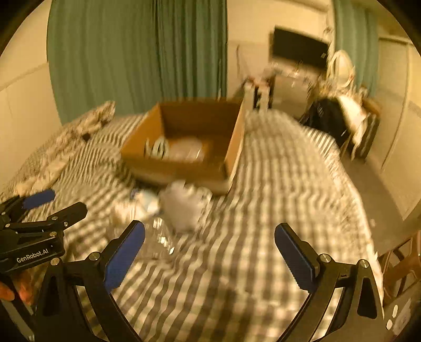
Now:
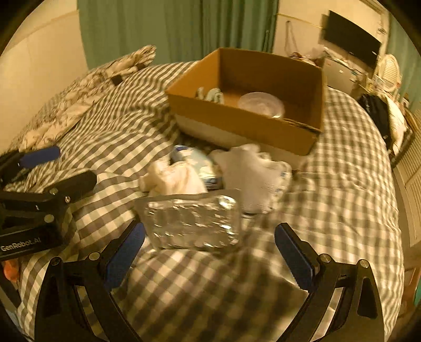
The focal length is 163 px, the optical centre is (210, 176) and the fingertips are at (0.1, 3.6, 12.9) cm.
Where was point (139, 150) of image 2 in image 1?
[107, 197]
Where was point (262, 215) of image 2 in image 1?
[196, 232]
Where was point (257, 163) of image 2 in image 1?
[181, 195]
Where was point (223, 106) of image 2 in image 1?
[157, 160]
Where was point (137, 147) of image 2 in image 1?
[106, 195]
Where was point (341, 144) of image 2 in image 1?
[268, 160]
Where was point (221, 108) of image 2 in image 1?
[157, 161]
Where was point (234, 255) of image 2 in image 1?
[174, 261]
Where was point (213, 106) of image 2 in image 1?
[151, 161]
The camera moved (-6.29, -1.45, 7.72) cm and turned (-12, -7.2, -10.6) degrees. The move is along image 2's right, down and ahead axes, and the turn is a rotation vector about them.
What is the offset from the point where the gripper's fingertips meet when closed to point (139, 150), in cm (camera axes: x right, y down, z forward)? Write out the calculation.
Match in image 1: (107, 197)
Lens distortion: too large to triangulate
Estimated depth ≈ 21.0 cm
Right of the camera ≈ -9.9 cm
Down from the camera ≈ -3.7 cm
From the fingertips = (right, down, depth) - fingertips = (-9.9, -3.7, 21.0) - (0.1, 3.6, 12.9) = (-10.0, -7.3, 8.1) cm
Would the fingertips close on that exact spot? no
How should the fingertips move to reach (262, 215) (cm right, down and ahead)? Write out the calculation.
Match in image 1: (196, 232)
Lens distortion: too large to triangulate
Estimated depth ≈ 18.0 cm
Right of the camera ≈ 6.2 cm
Down from the camera ≈ 4.6 cm
From the fingertips = (right, down, depth) - fingertips = (6.2, 4.6, 18.0) - (0.1, 3.6, 12.9) = (6.1, 1.0, 5.1) cm
Would the fingertips close on that exact spot? no
